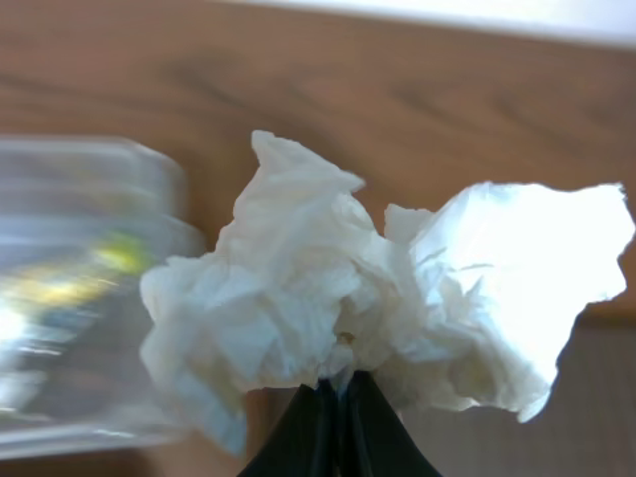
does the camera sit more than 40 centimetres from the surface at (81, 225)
nope
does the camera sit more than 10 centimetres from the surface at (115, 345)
yep
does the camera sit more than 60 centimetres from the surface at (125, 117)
nope
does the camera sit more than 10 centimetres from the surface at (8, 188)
yep
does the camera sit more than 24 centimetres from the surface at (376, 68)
yep
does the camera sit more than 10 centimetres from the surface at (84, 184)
yep
